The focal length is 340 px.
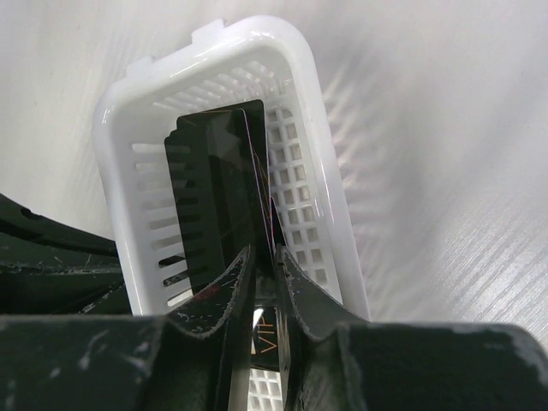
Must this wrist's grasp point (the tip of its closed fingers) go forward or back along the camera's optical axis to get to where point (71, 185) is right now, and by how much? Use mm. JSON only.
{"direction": "forward", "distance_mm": 71}

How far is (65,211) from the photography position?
0.227 metres

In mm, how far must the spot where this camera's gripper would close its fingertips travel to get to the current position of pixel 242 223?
17

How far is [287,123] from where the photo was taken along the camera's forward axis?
0.479 feet

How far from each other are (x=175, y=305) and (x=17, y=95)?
19.2 cm

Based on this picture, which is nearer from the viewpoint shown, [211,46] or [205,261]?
[211,46]

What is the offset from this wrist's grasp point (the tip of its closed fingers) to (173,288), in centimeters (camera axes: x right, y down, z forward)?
(-4.5, 1.9, 1.4)

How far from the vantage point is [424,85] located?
0.124 m

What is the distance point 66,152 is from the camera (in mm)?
217

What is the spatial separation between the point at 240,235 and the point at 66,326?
0.119 meters

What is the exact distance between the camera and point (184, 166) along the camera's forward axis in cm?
16.1

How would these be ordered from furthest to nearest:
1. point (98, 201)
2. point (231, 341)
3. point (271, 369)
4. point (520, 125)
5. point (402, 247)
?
1. point (98, 201)
2. point (271, 369)
3. point (402, 247)
4. point (520, 125)
5. point (231, 341)

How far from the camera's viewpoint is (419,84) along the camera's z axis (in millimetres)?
125

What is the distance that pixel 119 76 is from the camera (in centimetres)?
18.7

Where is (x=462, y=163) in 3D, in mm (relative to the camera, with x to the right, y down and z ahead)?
(70, -16, 123)

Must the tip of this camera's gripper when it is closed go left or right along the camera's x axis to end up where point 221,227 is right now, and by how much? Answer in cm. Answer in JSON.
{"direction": "left", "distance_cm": 2.1}

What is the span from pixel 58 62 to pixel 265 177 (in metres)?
0.165

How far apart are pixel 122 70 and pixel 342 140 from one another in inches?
5.17

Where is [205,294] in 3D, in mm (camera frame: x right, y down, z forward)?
(-18, 23, 91)

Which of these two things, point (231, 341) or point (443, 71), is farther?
point (443, 71)

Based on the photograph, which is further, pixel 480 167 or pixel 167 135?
pixel 167 135

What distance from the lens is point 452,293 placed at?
13.1cm

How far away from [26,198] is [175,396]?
10.60 inches

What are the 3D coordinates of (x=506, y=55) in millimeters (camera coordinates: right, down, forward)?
(79, -52, 113)

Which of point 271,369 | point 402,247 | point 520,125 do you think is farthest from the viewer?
point 271,369

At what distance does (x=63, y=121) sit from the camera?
0.699ft

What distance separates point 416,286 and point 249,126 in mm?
97
